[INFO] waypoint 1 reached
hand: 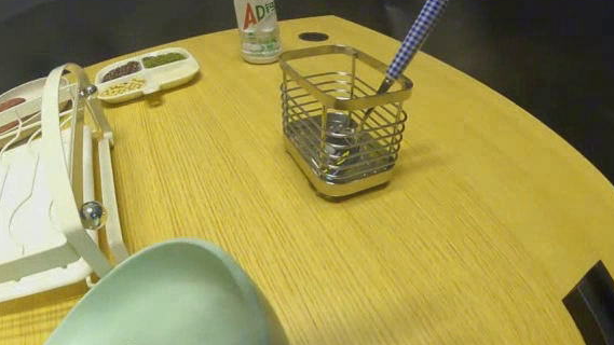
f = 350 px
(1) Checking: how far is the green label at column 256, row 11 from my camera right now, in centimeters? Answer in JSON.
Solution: {"result_cm": 43.9}
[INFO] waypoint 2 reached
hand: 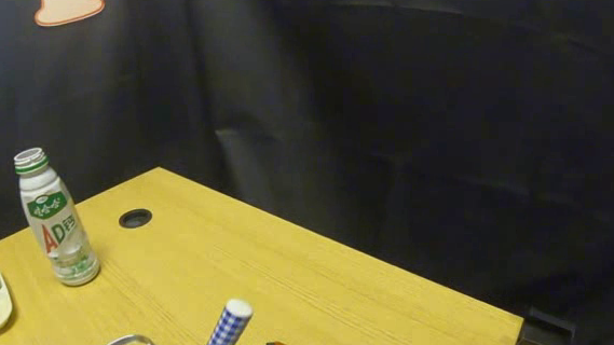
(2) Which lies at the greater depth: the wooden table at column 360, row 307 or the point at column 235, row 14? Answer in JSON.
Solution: {"result": "point at column 235, row 14"}
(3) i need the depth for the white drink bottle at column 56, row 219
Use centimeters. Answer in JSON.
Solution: {"result_cm": 29.7}
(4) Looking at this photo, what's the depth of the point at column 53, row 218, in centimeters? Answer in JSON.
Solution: {"result_cm": 29.4}
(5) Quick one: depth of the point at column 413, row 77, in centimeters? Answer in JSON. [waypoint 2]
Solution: {"result_cm": 64.7}
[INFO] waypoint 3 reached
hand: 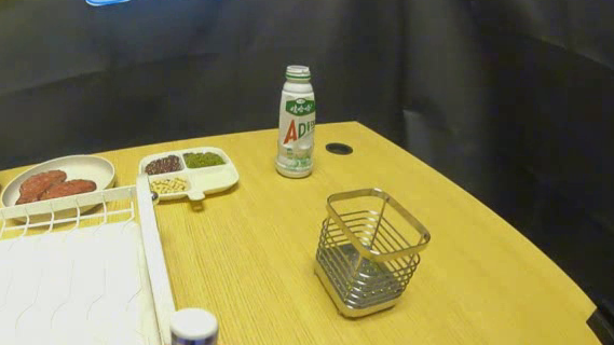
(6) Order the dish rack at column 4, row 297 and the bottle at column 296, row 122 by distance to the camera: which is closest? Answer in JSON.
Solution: {"result": "dish rack"}
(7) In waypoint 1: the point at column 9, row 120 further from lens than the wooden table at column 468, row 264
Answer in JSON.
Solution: {"result": true}
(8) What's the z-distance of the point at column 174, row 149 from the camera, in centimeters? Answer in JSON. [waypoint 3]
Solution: {"result_cm": 66.8}
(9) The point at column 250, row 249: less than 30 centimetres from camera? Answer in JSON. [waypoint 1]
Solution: {"result": true}
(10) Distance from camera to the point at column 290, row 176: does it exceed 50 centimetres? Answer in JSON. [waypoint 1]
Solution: {"result": false}
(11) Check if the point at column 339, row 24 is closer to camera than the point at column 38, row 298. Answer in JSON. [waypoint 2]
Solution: {"result": false}
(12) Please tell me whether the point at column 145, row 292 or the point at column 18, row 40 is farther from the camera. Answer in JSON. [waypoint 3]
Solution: {"result": "point at column 18, row 40"}
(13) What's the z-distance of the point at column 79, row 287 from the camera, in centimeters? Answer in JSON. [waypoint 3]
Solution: {"result_cm": 28.9}
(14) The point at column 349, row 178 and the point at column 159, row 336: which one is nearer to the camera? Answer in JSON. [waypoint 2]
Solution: {"result": "point at column 159, row 336"}
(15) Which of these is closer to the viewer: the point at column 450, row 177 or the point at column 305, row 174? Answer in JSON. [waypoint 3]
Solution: {"result": "point at column 305, row 174"}
